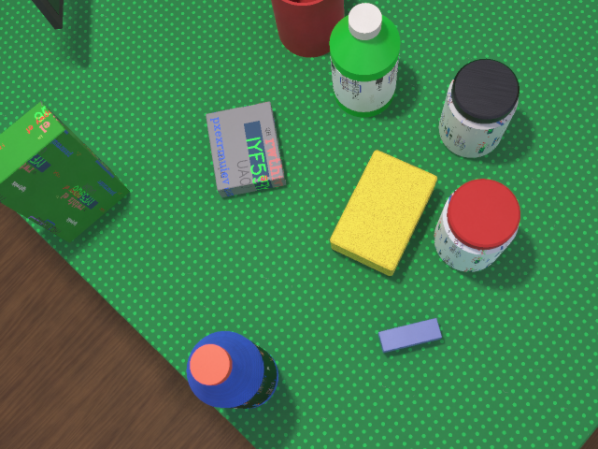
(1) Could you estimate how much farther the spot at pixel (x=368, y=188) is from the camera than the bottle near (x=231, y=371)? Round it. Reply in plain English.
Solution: From the camera, the spot at pixel (x=368, y=188) is more distant than the bottle near (x=231, y=371) by 16 centimetres.
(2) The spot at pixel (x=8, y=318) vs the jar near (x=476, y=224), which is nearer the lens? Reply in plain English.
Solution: Comparing how far the spot at pixel (x=8, y=318) and the jar near (x=476, y=224) are from the camera, the nearer is the jar near (x=476, y=224).
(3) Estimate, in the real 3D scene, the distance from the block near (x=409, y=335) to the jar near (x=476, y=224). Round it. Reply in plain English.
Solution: The real-world distance between the block near (x=409, y=335) and the jar near (x=476, y=224) is approximately 14 centimetres.
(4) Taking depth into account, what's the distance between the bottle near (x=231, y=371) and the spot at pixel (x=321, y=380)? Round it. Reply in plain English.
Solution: Measured in 3D, the distance from the bottle near (x=231, y=371) to the spot at pixel (x=321, y=380) is 18 centimetres.
